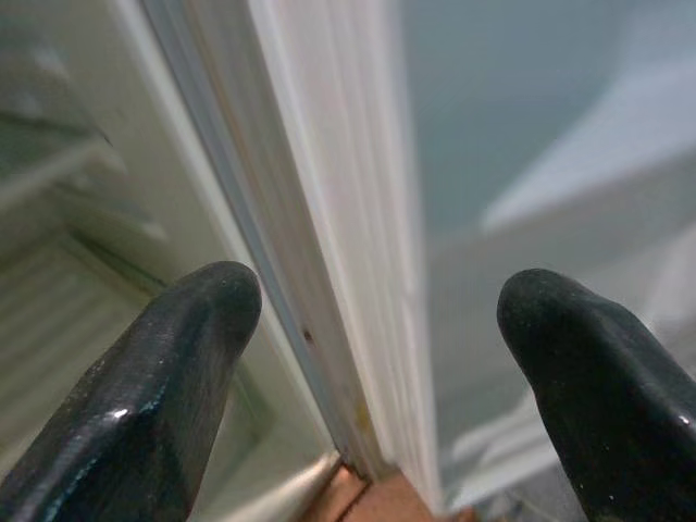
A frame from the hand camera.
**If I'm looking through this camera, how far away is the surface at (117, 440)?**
about 2.1 in

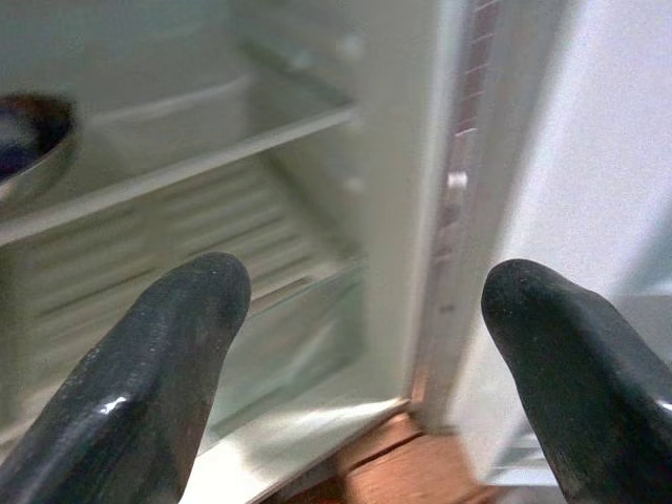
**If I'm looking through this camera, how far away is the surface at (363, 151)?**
about 15.2 in

